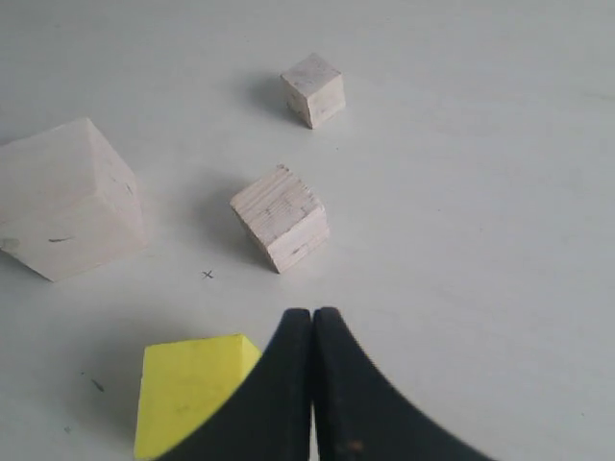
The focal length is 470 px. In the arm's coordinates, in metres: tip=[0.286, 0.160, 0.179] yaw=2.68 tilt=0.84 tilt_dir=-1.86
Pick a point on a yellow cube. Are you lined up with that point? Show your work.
Yellow cube: pixel (188, 392)
Spot straight below the gripper: (360, 409)
Offset right in the image ≈ -0.091 m
Offset up in the image ≈ 0.005 m
Image right, in the arm's axes = (cos(yaw), sin(yaw)) = (cos(2.68), sin(2.68)) = (-0.895, 0.445)
Image up, in the arm's axes = (-sin(yaw), cos(yaw)) = (-0.445, -0.895)
Move = offset right * image right + offset up * image up = -0.091 * (-0.895, 0.445) + 0.005 * (-0.445, -0.895) = (0.079, -0.045) m
Target = tip + move = (0.286, 0.160) + (0.079, -0.045) = (0.365, 0.115) m
Distance to move = sqrt(0.079^2 + (-0.045)^2) = 0.091 m
Lined up (within 0.02 m)? 0.091 >= 0.02, so no
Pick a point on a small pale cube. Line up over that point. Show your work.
Small pale cube: pixel (313, 88)
Spot straight below the gripper: (360, 409)
Offset right in the image ≈ -0.027 m
Offset up in the image ≈ 0.246 m
Image right, in the arm's axes = (cos(yaw), sin(yaw)) = (cos(2.68), sin(2.68)) = (-0.895, 0.445)
Image up, in the arm's axes = (-sin(yaw), cos(yaw)) = (-0.445, -0.895)
Move = offset right * image right + offset up * image up = -0.027 * (-0.895, 0.445) + 0.246 * (-0.445, -0.895) = (-0.085, -0.232) m
Target = tip + move = (0.286, 0.160) + (-0.085, -0.232) = (0.201, -0.072) m
Distance to move = sqrt((-0.085)^2 + (-0.232)^2) = 0.247 m
Lined up before moving (within 0.02 m)? 0.247 >= 0.02, so no
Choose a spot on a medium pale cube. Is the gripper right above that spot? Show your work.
Medium pale cube: pixel (281, 217)
Spot straight below the gripper: (360, 409)
Offset right in the image ≈ -0.047 m
Offset up in the image ≈ 0.119 m
Image right, in the arm's axes = (cos(yaw), sin(yaw)) = (cos(2.68), sin(2.68)) = (-0.895, 0.445)
Image up, in the arm's axes = (-sin(yaw), cos(yaw)) = (-0.445, -0.895)
Move = offset right * image right + offset up * image up = -0.047 * (-0.895, 0.445) + 0.119 * (-0.445, -0.895) = (-0.011, -0.127) m
Target = tip + move = (0.286, 0.160) + (-0.011, -0.127) = (0.275, 0.033) m
Distance to move = sqrt((-0.011)^2 + (-0.127)^2) = 0.127 m
Lined up (within 0.02 m)? 0.127 >= 0.02, so no
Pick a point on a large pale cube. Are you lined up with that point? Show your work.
Large pale cube: pixel (65, 198)
Spot straight below the gripper: (360, 409)
Offset right in the image ≈ -0.191 m
Offset up in the image ≈ 0.130 m
Image right, in the arm's axes = (cos(yaw), sin(yaw)) = (cos(2.68), sin(2.68)) = (-0.895, 0.445)
Image up, in the arm's axes = (-sin(yaw), cos(yaw)) = (-0.445, -0.895)
Move = offset right * image right + offset up * image up = -0.191 * (-0.895, 0.445) + 0.130 * (-0.445, -0.895) = (0.113, -0.201) m
Target = tip + move = (0.286, 0.160) + (0.113, -0.201) = (0.399, -0.041) m
Distance to move = sqrt(0.113^2 + (-0.201)^2) = 0.231 m
Lined up (within 0.02 m)? 0.231 >= 0.02, so no
